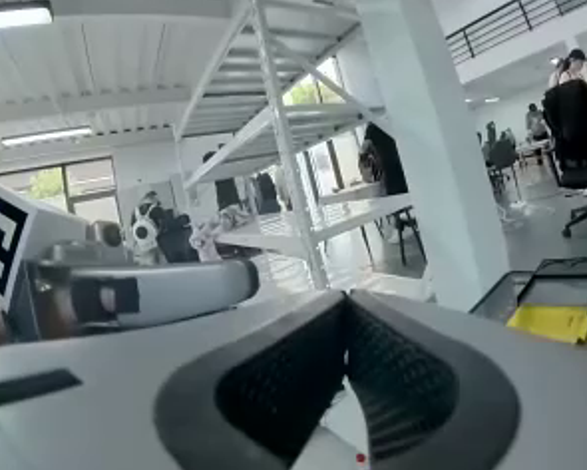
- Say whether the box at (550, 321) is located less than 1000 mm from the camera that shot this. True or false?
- True
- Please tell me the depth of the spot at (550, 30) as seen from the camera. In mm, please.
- Close to 3434 mm.
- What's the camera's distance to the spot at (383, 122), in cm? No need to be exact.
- I'd say 108 cm.
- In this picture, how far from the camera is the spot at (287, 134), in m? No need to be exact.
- 0.88 m, roughly.
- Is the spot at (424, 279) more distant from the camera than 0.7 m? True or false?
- True
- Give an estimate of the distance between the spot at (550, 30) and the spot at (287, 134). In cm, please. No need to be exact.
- It's about 633 cm.
